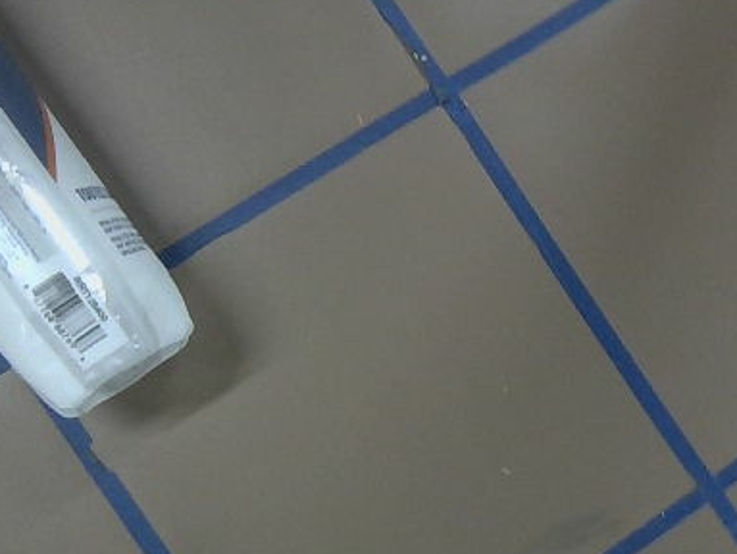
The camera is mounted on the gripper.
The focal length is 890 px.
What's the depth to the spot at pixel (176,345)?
0.380 m
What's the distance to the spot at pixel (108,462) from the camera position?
0.422 m
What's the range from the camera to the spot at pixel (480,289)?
0.441 m
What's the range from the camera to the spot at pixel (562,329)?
0.442 m
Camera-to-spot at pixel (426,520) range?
0.428 m
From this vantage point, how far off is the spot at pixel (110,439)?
0.423 m
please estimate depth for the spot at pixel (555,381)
0.439 m
